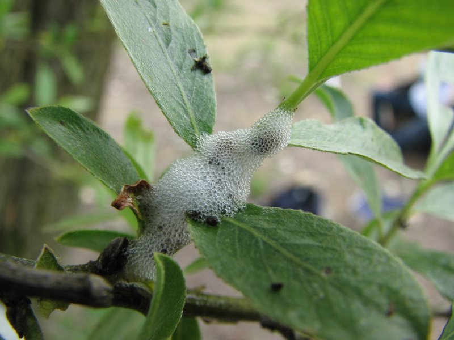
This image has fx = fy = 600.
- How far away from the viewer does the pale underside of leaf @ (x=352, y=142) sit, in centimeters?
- Approx. 13 centimeters.
